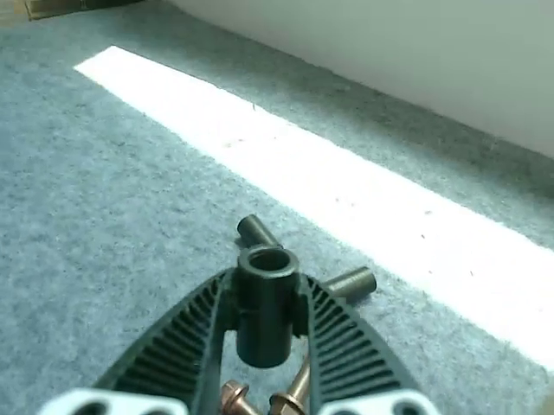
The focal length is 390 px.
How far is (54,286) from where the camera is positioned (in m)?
0.238

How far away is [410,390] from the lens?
3.04 inches

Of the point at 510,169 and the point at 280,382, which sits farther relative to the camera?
the point at 510,169

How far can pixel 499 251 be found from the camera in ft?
0.971

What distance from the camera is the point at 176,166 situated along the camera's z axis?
336 millimetres

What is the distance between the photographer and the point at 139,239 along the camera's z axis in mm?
271

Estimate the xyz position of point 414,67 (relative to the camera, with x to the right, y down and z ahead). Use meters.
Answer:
(0.146, -0.162, 0.451)

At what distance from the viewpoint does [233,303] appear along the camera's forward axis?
0.377 feet

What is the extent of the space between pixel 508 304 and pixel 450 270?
0.041m

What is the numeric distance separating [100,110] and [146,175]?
12.1 centimetres

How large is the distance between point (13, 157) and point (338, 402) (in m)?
0.355

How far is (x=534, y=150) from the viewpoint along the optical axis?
16.21 inches

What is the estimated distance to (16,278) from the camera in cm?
23.9

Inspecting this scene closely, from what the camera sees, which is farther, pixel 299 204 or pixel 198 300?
pixel 299 204

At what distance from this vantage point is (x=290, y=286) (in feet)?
0.377

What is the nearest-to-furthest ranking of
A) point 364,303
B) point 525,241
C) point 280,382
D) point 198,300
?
1. point 198,300
2. point 280,382
3. point 364,303
4. point 525,241

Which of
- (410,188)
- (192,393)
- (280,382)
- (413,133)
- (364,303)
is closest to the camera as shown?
(192,393)

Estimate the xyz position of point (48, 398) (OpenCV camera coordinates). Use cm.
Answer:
(-11.7, 9.3, 19.1)

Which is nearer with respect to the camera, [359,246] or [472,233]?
[359,246]

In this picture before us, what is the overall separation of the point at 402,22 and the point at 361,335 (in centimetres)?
42.9

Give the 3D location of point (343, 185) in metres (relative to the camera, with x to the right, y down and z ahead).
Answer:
(0.049, -0.020, 0.339)

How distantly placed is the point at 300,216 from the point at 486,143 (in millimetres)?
242

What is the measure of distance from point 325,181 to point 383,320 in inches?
5.41
